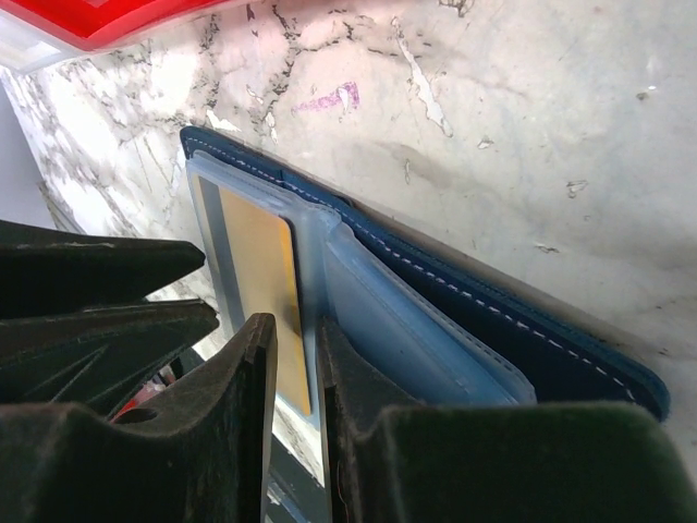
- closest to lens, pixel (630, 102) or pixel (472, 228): Pixel (630, 102).
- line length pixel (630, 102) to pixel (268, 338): 9 cm.
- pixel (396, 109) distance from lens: 10 cm.
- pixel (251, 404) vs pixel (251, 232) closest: Pixel (251, 404).
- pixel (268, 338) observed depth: 13 cm.
